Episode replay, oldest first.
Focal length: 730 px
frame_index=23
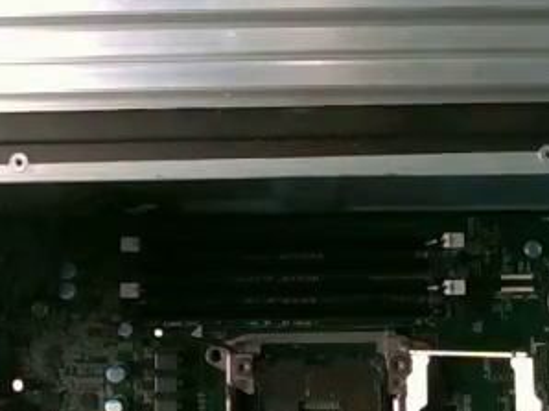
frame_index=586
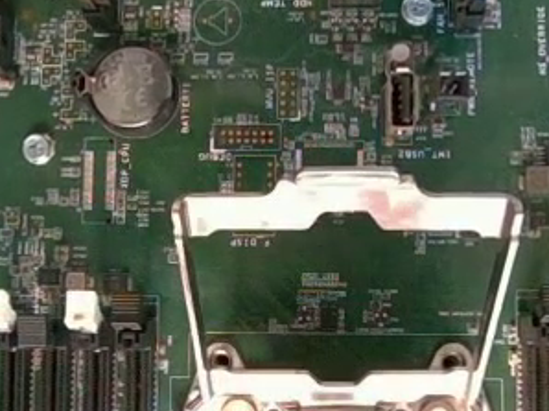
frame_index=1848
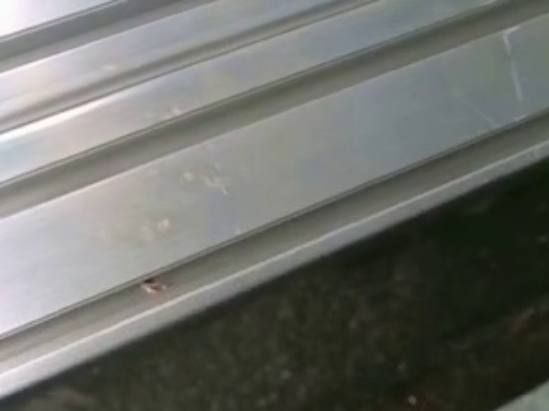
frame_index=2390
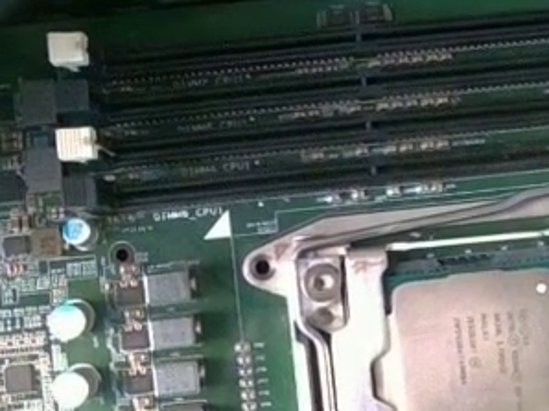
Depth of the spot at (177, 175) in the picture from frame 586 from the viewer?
The depth is 18 centimeters.
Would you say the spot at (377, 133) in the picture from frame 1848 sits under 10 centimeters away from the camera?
no
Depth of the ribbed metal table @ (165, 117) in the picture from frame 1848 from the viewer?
The ribbed metal table @ (165, 117) in the picture from frame 1848 sits about 22 centimeters away.
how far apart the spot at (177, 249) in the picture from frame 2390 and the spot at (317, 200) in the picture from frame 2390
~3 centimeters
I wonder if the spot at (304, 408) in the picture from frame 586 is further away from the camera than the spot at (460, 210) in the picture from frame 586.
yes
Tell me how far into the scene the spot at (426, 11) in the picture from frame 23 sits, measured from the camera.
I'd estimate 37 centimeters.
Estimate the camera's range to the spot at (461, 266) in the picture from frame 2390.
That's 16 centimeters.
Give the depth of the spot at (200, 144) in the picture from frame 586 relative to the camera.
The depth is 18 centimeters.
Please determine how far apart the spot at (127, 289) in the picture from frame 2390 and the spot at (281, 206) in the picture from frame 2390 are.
Close to 4 centimeters.
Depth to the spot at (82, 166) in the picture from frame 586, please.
About 18 centimeters from the camera.
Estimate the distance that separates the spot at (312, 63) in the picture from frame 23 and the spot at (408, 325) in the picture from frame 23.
That's roughly 14 centimeters.
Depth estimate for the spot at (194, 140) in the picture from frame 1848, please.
Its depth is about 22 centimeters.
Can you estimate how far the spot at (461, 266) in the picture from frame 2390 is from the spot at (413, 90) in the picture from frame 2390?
It comes to 4 centimeters.
